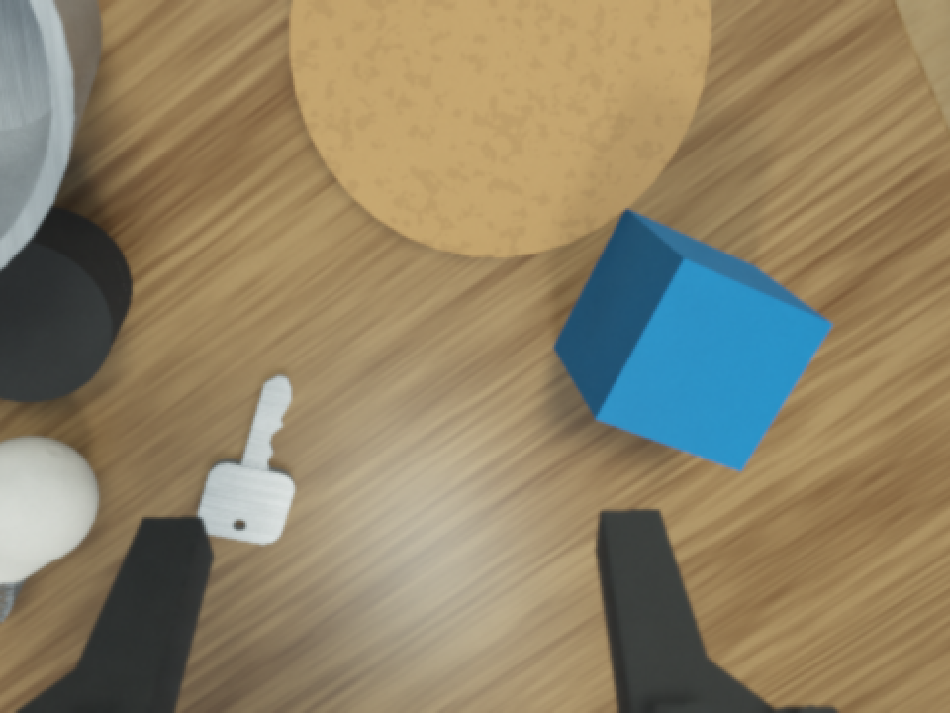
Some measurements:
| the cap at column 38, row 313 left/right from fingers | left: 3.4 inches |
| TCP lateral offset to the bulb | left: 3.9 inches |
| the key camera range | 10.3 inches |
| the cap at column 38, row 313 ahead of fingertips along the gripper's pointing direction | 3.1 inches |
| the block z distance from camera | 8.6 inches |
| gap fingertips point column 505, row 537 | 6.1 inches |
